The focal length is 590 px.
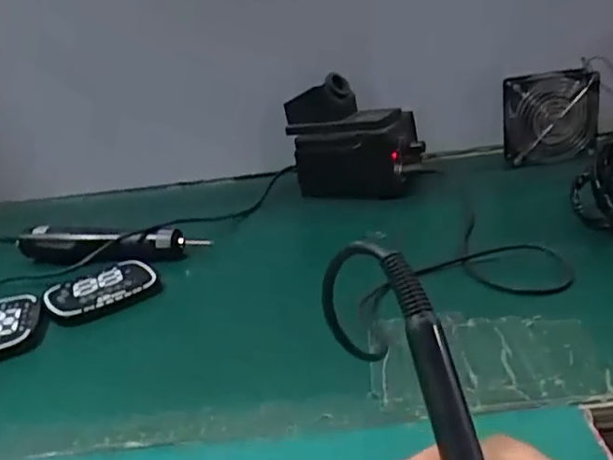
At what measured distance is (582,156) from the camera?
805 millimetres

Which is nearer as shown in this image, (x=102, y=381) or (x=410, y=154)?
(x=102, y=381)

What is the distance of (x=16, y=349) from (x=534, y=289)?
1.560 feet

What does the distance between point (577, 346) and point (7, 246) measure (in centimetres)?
67.8

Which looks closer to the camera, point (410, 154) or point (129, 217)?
point (410, 154)

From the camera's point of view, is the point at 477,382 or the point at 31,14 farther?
the point at 31,14

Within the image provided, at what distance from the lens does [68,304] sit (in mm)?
595

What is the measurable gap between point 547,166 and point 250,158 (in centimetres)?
44.7

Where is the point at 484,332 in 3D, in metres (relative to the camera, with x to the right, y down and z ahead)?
(0.146, 0.084, 0.473)

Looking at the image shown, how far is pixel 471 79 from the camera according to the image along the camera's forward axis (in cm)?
101.3

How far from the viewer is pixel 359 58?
2.607 ft

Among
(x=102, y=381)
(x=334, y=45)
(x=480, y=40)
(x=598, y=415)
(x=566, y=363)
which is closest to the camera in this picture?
(x=598, y=415)

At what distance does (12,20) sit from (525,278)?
0.596m

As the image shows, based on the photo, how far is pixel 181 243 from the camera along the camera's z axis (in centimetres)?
69.2

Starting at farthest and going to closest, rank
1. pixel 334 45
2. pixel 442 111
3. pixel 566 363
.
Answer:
1. pixel 442 111
2. pixel 334 45
3. pixel 566 363

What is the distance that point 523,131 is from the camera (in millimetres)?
796

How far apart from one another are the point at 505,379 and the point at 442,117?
74.9 centimetres

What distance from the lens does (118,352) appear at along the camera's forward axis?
0.624 m

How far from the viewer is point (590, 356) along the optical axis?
421mm

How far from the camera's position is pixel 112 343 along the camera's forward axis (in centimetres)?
61.4

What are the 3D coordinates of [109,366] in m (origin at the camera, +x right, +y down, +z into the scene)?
(-0.204, 0.141, 0.625)

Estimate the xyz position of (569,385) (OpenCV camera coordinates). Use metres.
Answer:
(0.180, 0.106, 0.392)

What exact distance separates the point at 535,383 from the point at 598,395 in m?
0.040
